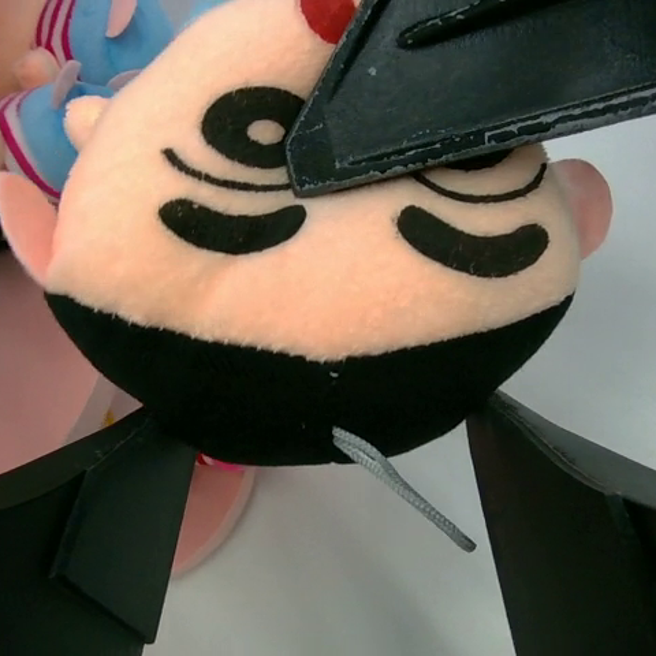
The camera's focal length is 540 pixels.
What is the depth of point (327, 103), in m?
0.10
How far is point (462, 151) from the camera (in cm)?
9.7
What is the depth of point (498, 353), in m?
0.10
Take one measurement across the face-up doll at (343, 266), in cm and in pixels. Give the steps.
True size: about 9.7 cm
Edge pixels: (146, 69), (481, 404)
Size in the image = sqrt((481 - 146)^2 + (404 - 69)^2) = 474 px
